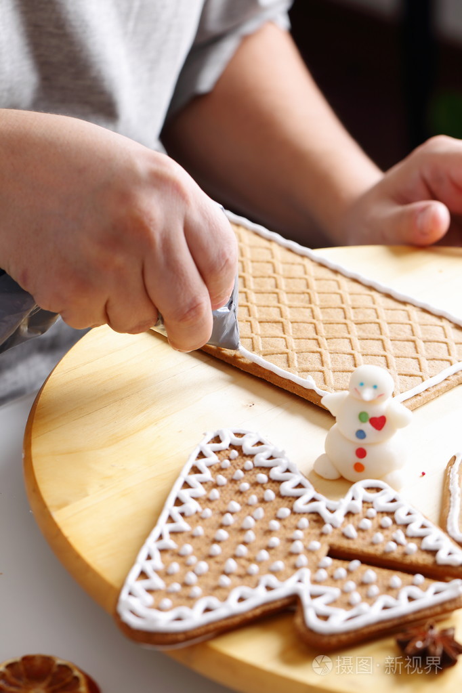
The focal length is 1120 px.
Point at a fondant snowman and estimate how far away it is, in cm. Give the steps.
Pixel: (365, 429)
Edges: (354, 481), (374, 366)
Span in the image = √((374 − 354)² + (481 − 366)²) = 117 px
True span ≈ 4.5 cm
Distance = focal length × true span / span in the image = 1120 × 4.5 / 117 = 43.1 cm
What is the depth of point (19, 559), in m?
0.440
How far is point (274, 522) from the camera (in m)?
0.407
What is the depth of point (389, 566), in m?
0.399
